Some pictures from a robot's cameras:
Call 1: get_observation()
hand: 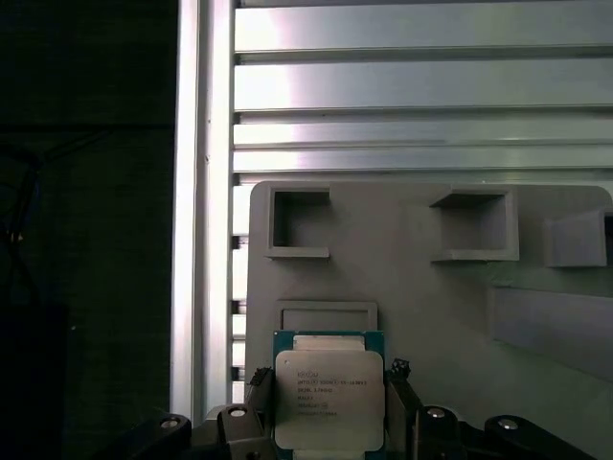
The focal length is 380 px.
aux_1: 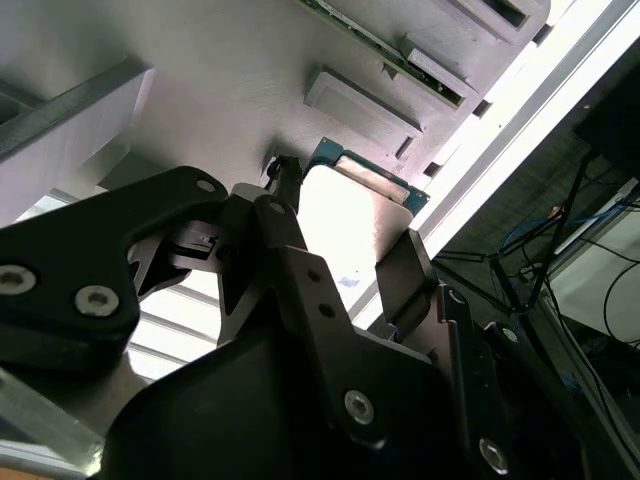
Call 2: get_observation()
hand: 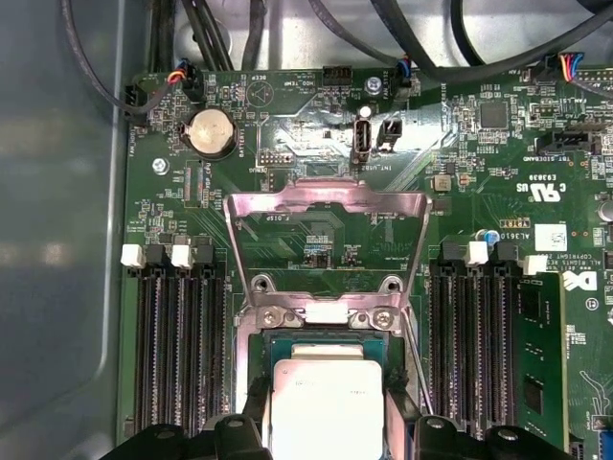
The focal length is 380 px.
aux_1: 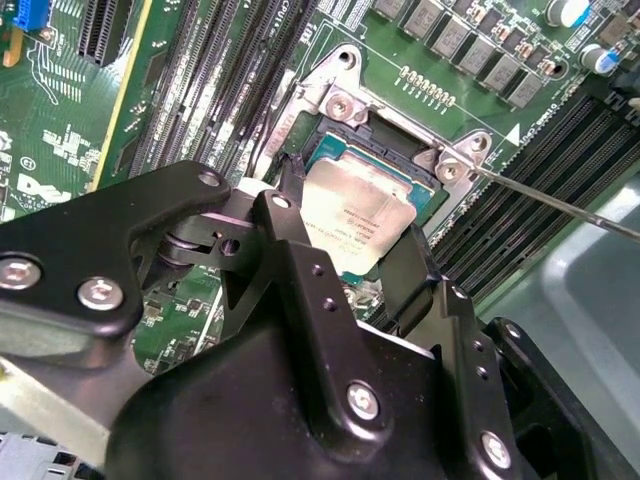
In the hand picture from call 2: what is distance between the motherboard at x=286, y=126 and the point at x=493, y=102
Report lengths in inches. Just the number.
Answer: 3.6
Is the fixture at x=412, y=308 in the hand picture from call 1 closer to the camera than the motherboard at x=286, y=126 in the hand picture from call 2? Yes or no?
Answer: no
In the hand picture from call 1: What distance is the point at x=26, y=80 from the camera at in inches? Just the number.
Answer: 45.2
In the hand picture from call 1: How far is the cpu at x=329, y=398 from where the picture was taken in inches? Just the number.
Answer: 5.8
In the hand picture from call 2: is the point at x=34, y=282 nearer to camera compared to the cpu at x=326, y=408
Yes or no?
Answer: yes
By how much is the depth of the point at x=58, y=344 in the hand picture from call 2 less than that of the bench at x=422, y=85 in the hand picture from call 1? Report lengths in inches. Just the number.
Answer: 4.3
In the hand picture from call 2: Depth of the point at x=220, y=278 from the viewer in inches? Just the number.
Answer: 6.5
